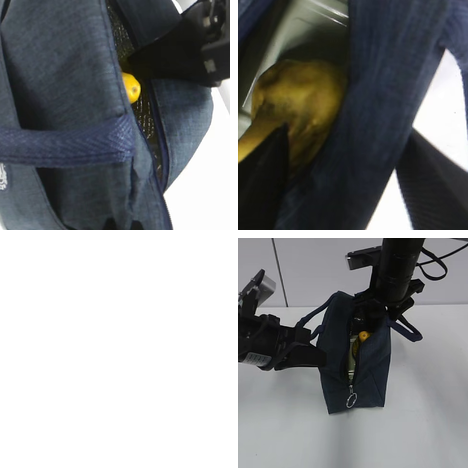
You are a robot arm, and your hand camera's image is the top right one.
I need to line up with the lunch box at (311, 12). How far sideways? Around 20 mm left.
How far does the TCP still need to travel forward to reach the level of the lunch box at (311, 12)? The lunch box at (311, 12) is 103 mm ahead.
